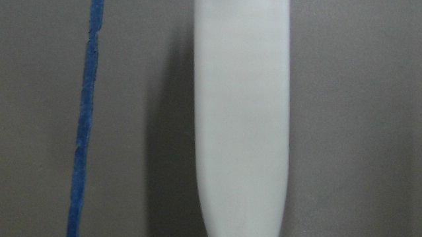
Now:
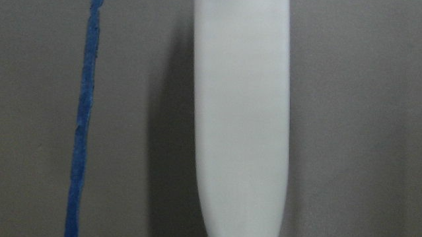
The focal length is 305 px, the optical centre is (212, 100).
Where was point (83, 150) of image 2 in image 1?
[83, 170]
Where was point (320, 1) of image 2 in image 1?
[311, 24]
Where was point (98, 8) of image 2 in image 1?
[97, 33]
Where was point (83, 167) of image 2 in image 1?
[83, 186]
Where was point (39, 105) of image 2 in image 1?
[40, 127]
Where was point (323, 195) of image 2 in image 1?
[314, 212]
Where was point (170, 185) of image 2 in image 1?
[167, 203]
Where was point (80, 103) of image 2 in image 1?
[80, 124]
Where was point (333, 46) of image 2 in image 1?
[324, 68]
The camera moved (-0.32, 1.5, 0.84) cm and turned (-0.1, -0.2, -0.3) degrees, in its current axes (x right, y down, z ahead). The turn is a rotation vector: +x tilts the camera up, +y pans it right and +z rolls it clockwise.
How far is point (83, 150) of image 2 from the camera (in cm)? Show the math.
In image 1: (83, 170)
Lens distortion: small
With the camera's turn undone = (83, 170) rotated by (0.1, 0.2, 0.3) degrees = (84, 169)
Shift in y = 169 − 150 = 19 px
Pixels from centre = 169 − 100 = 69 px
Depth = (focal length × move down − pixels from centre × move ahead) ÷ shift = (305 × 1.5 − 69 × 0.84) ÷ 19 = (457.5 − 57.96) ÷ 19 = 399.54 ÷ 19 = 21.0 cm
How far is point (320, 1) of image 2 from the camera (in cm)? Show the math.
In image 1: (311, 24)
Lens distortion: small
With the camera's turn undone = (311, 24) rotated by (0.1, 0.2, 0.3) degrees = (313, 24)
Shift in y = 24 − 1 = 23 px
Pixels from centre = 24 − 100 = -76 px
Depth = (focal length × move down − pixels from centre × move ahead) ÷ shift = (305 × 1.5 − (-76) × 0.84) ÷ 23 = (457.5 − (-63.84)) ÷ 23 = 521.34 ÷ 23 = 22.7 cm
